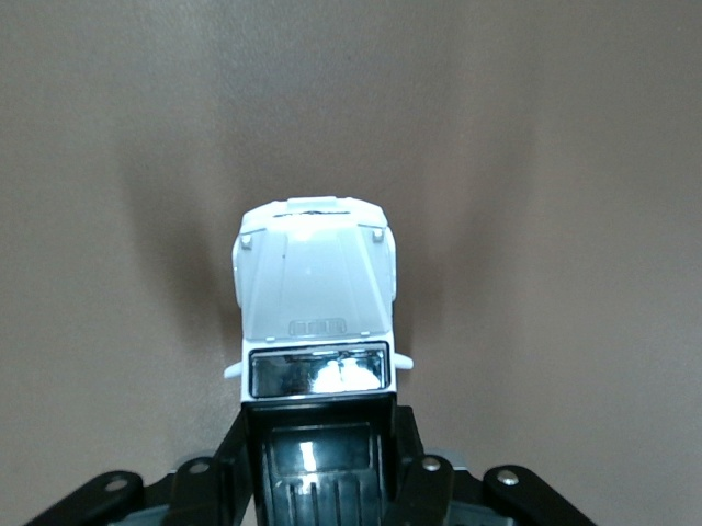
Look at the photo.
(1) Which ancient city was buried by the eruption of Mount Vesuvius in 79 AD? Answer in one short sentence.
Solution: The Roman city of Pompeii was buried by the eruption.
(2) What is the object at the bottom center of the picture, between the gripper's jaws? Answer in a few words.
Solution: A toy vehicle
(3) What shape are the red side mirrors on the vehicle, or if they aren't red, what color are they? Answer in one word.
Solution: White
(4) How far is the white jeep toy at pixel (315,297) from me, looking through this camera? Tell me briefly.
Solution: 12.4 centimeters or so.
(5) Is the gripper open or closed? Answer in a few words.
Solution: Closed around an object
